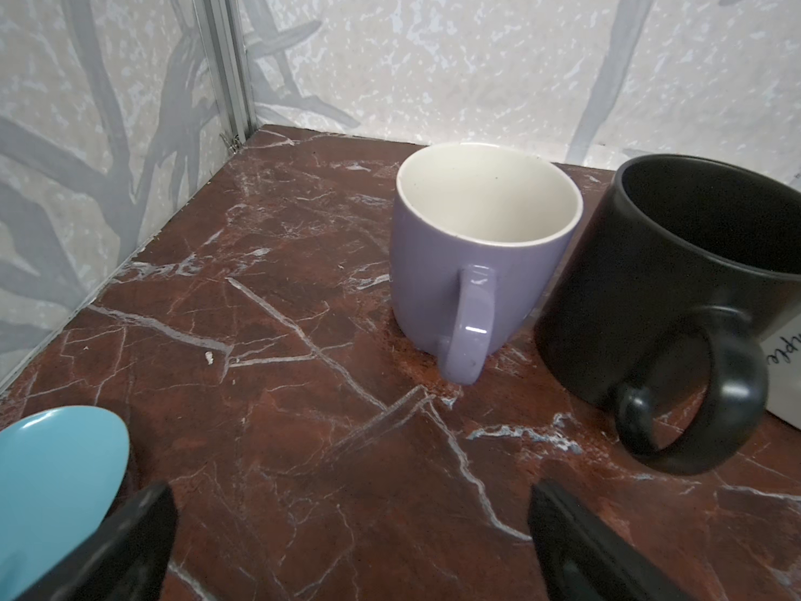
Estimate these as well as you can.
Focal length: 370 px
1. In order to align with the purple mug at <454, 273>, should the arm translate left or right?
right
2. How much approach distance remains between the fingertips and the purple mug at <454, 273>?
about 8 centimeters
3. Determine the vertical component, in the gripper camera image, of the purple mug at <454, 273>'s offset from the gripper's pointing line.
2 centimeters up
